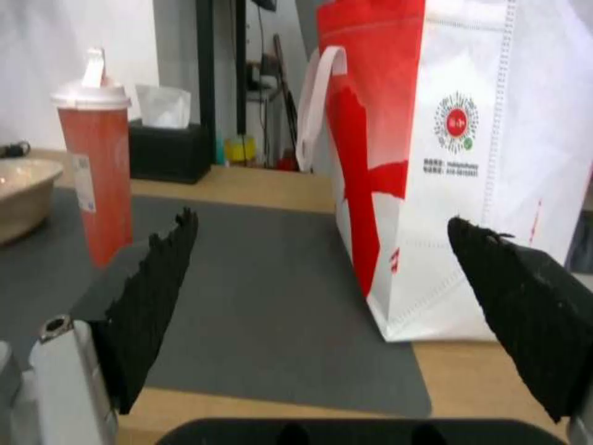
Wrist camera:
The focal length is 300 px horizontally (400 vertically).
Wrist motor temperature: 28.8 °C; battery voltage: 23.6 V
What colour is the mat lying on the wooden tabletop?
Dark grey

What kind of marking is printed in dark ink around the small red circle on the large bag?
A round, scannable code

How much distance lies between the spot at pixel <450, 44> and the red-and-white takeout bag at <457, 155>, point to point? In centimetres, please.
I'd say 8.2 centimeters.

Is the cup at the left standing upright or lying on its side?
The cup is standing upright.

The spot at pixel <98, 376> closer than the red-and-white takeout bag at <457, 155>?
Yes

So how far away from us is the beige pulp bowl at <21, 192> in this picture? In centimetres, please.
Looks like 44.1 centimeters.

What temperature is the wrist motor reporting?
The wrist motor is reporting 28.8 °C.

